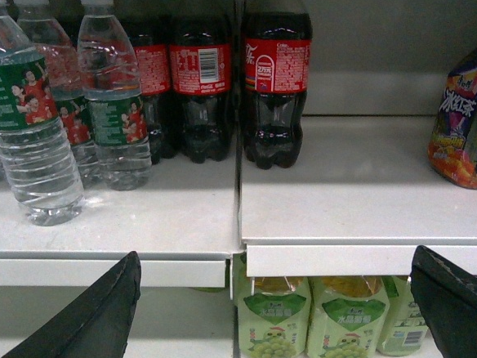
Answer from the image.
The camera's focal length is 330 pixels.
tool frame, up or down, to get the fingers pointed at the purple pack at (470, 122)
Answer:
down
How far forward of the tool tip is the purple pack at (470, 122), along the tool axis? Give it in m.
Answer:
0.279 m
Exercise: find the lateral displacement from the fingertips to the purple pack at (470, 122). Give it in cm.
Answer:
24.1 cm right
